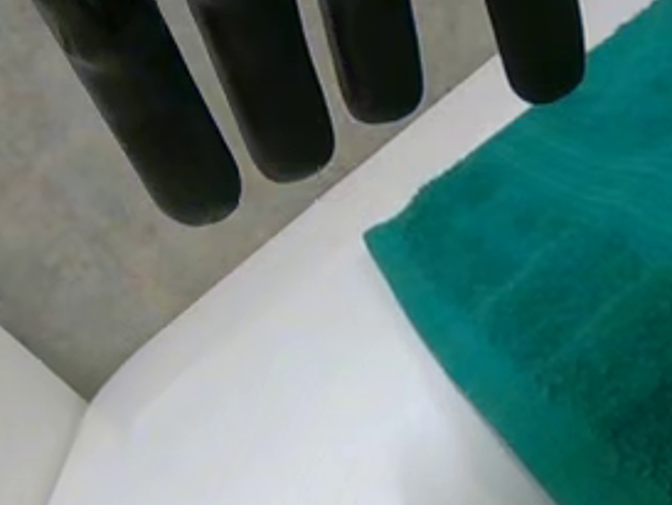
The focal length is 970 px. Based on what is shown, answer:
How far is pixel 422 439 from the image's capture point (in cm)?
28.7

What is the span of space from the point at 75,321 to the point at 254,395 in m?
0.31

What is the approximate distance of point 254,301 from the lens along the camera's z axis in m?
0.58

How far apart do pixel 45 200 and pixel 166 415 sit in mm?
225

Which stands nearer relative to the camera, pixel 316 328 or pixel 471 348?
pixel 471 348

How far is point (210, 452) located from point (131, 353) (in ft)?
1.01

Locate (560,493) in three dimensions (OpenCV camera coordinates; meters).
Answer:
(0.050, 0.054, 0.208)

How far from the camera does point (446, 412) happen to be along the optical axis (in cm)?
28.9

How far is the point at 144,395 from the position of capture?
1.966ft

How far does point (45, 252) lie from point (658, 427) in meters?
0.57

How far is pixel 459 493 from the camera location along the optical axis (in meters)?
0.25

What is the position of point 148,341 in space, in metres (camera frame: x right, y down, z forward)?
(-0.129, 0.064, 0.716)

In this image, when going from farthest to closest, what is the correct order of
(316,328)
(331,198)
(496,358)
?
1. (331,198)
2. (316,328)
3. (496,358)

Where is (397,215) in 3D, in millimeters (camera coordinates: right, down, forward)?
(31, -18, 482)

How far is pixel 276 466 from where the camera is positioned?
0.36 m

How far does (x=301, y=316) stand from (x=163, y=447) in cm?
9.1

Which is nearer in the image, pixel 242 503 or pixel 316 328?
pixel 242 503

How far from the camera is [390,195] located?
0.55 m

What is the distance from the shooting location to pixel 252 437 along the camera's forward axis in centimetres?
40.1

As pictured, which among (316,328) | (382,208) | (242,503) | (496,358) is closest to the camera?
(496,358)

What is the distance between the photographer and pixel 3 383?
2.105 ft

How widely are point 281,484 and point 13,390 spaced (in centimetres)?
35.5

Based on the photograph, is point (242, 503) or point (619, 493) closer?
point (619, 493)
